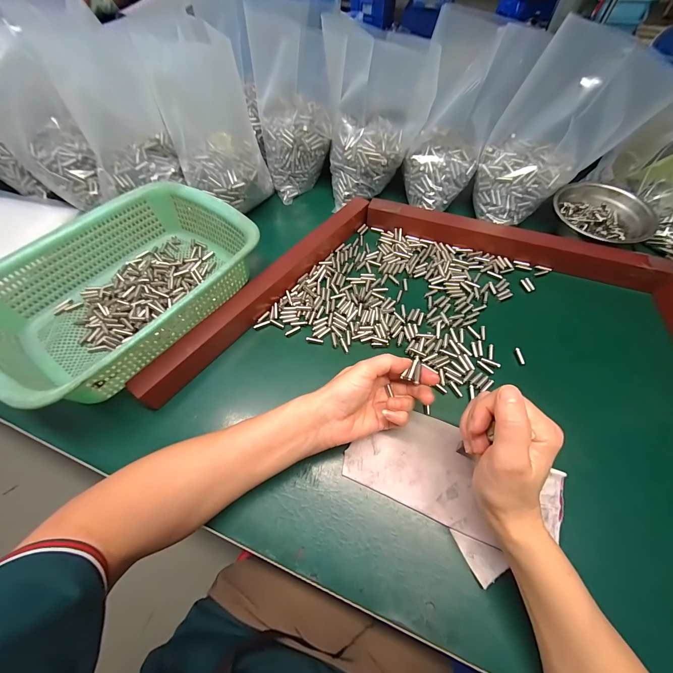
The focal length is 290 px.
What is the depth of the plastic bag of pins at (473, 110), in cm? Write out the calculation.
Edges: (498, 15), (434, 209)
Physical size ≈ 28.6 cm
Size in pixels = √((498 − 434)² + (209 − 15)²) = 204 px
Depth = focal length × physical size ÷ size in pixels = 290 × 28.6 ÷ 204 = 40.7 cm
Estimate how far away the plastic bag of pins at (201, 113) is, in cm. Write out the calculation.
Edges: (171, 15), (245, 212)
Physical size ≈ 29.8 cm
Size in pixels = √((245 − 171)² + (212 − 15)²) = 210 px
Depth = focal length × physical size ÷ size in pixels = 290 × 29.8 ÷ 210 = 41.2 cm
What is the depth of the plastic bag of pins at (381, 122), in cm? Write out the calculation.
Edges: (325, 14), (338, 210)
Physical size ≈ 29.4 cm
Size in pixels = √((338 − 325)² + (210 − 14)²) = 196 px
Depth = focal length × physical size ÷ size in pixels = 290 × 29.4 ÷ 196 = 43.5 cm
